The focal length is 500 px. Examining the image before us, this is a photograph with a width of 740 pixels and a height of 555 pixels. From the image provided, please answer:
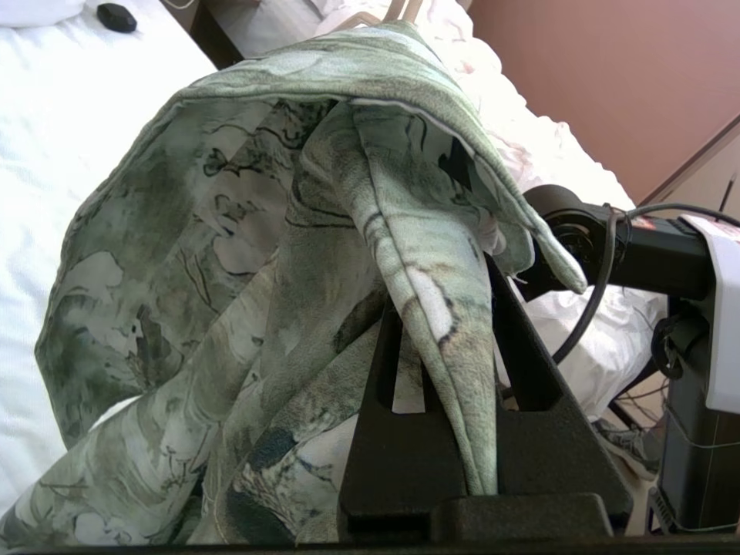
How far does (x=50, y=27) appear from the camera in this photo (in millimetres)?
860

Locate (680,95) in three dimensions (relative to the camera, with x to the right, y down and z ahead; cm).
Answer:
(171.3, -100.5, 267.9)

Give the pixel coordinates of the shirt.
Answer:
(228,253)

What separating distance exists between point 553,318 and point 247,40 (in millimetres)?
1410

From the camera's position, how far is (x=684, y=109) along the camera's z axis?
8.848 feet

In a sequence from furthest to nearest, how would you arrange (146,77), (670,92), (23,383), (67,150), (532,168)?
(670,92) > (532,168) > (146,77) > (67,150) > (23,383)

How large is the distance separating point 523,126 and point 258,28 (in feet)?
3.176

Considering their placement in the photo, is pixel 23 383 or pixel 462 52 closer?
pixel 23 383

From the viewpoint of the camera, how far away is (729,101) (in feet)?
8.523

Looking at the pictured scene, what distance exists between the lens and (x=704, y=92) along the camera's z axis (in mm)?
2628

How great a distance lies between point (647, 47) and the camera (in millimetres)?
2652

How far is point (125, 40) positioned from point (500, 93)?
1019mm

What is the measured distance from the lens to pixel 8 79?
73.9cm

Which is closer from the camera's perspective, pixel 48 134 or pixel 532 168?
pixel 48 134

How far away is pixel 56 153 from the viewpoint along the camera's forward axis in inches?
27.42

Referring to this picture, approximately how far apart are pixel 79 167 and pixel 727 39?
10.072ft

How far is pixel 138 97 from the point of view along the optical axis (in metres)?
0.856

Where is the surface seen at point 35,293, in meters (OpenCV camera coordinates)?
(-0.356, 0.017, 0.551)
